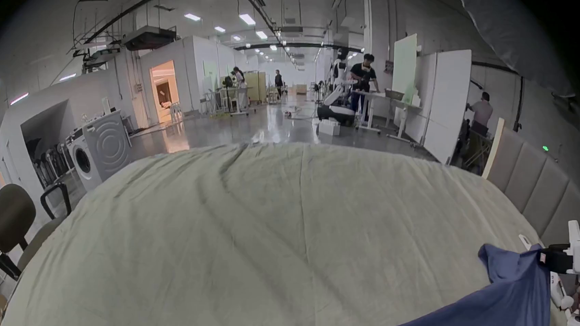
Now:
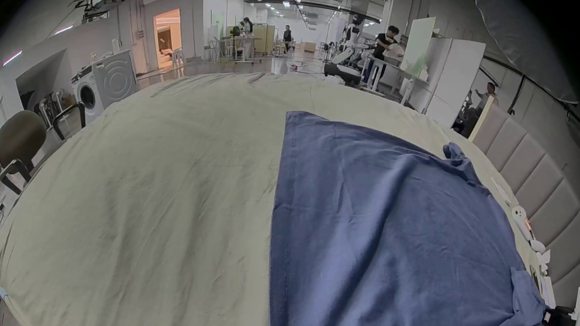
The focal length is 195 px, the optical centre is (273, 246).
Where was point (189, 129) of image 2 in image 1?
[129, 308]
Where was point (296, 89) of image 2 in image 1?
[280, 178]
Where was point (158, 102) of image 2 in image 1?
[117, 214]
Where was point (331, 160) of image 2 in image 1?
out of view
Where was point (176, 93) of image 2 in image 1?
[139, 194]
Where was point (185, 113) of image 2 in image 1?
[132, 255]
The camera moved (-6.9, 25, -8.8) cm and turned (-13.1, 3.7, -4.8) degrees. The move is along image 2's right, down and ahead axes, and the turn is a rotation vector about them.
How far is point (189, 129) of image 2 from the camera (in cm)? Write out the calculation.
Same point in image 1: (129, 308)
Lens distortion: too large to triangulate
Estimated depth ≈ 31.5 cm
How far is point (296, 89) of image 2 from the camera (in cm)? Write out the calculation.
Same point in image 1: (280, 178)
Lens distortion: too large to triangulate
Estimated depth ≈ 51.4 cm
